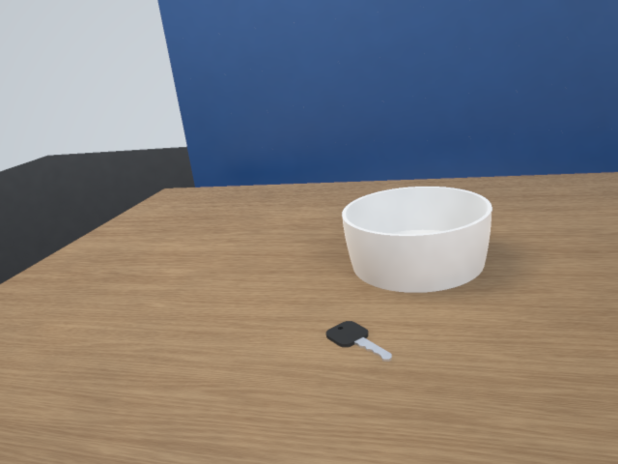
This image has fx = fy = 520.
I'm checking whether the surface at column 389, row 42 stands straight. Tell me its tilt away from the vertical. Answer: 0°
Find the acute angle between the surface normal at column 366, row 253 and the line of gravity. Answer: 85°
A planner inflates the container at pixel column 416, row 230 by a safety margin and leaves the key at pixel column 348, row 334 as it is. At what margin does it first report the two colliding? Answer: 6 centimetres
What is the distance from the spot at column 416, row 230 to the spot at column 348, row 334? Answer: 18 centimetres
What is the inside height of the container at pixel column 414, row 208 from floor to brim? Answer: 4 centimetres
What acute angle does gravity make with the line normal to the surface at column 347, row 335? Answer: 0°
